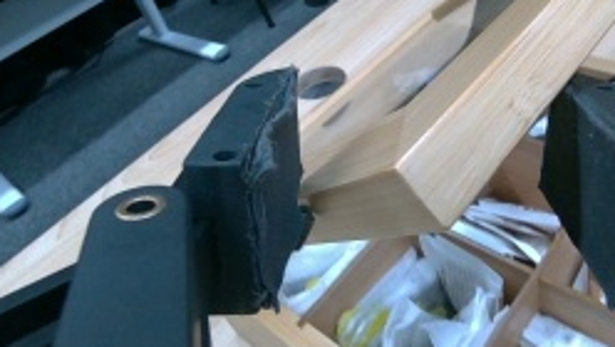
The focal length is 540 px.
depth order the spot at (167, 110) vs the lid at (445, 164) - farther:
The spot at (167, 110).
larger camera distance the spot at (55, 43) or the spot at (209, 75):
The spot at (55, 43).
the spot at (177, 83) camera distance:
1.93 m.
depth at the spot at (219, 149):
0.08 m.
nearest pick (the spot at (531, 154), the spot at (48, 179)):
The spot at (531, 154).
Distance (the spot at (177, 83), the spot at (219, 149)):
1.92 m.
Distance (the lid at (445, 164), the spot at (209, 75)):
1.89 m.
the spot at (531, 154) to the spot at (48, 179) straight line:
1.70 m.
